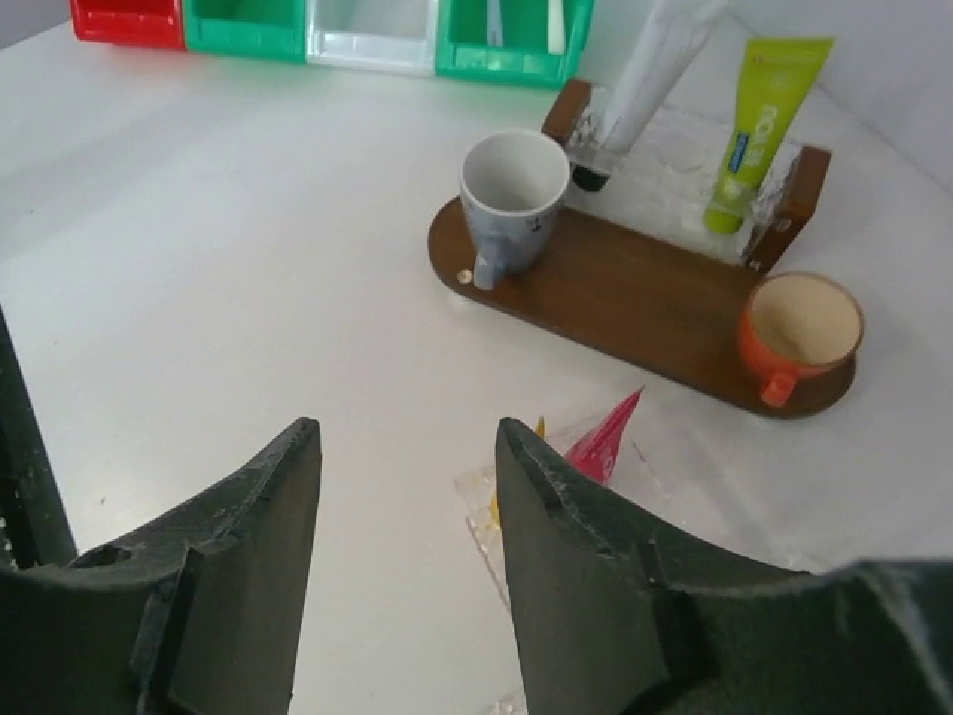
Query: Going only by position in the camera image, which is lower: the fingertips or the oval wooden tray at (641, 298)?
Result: The fingertips.
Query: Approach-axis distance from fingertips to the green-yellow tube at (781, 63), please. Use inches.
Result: 11.4 inches.
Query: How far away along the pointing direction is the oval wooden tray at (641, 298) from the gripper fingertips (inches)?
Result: 9.4 inches.
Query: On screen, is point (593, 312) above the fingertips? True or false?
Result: True.
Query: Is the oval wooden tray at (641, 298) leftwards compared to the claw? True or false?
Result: False.
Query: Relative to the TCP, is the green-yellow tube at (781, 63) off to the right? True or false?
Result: True.
